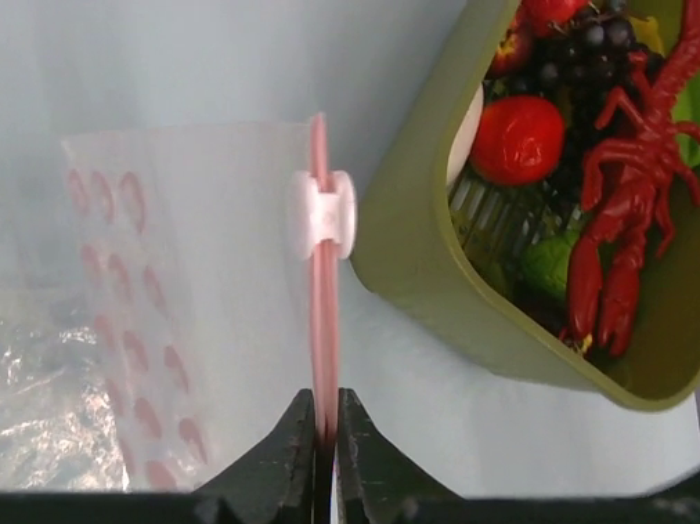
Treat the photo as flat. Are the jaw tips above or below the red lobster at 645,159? Below.
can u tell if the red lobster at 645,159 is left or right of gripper Right.
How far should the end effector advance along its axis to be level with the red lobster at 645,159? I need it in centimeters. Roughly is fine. Around 29 cm.
